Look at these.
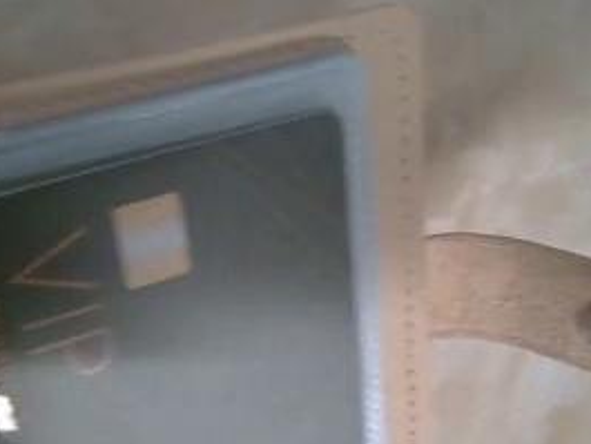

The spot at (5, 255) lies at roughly 9.9cm from the camera.
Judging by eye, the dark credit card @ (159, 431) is 11.6cm from the camera.
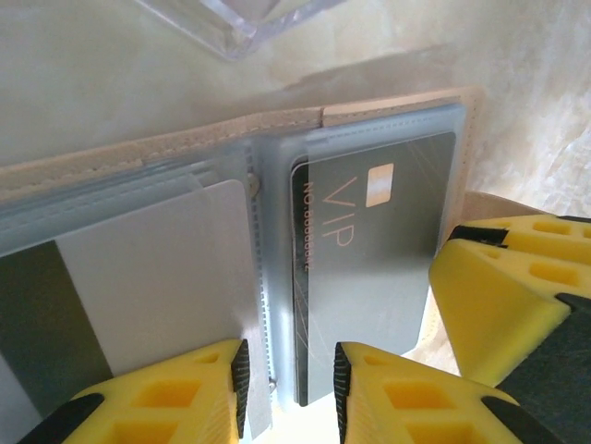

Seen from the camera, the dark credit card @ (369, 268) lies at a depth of 10.5cm.
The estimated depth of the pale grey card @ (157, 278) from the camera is 6.9cm.
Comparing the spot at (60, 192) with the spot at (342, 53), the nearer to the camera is the spot at (60, 192).
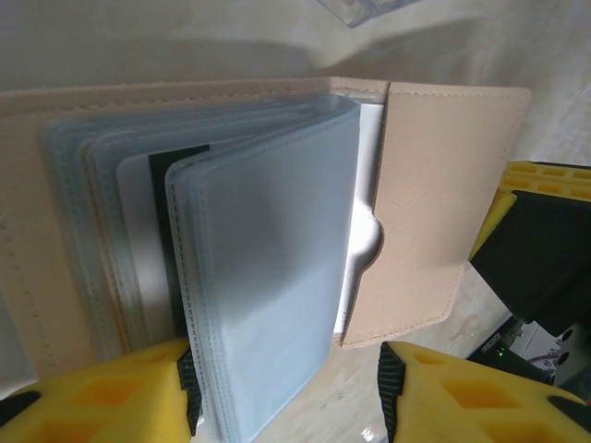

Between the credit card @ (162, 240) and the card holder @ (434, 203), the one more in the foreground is the credit card.
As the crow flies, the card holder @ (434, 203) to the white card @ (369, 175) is 3.0cm.
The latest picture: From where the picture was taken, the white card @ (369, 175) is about 11.9cm away.
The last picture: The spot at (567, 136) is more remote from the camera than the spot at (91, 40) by 21.1cm.
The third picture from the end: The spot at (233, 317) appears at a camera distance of 11.7cm.
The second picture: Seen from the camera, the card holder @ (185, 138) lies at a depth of 7.5cm.
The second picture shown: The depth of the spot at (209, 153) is 7.9cm.
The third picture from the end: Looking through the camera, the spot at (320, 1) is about 14.8cm away.
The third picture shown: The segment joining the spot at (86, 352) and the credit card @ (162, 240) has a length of 3.6cm.
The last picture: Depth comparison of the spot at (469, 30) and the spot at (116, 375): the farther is the spot at (469, 30).
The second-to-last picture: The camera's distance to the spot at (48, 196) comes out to 6.3cm.
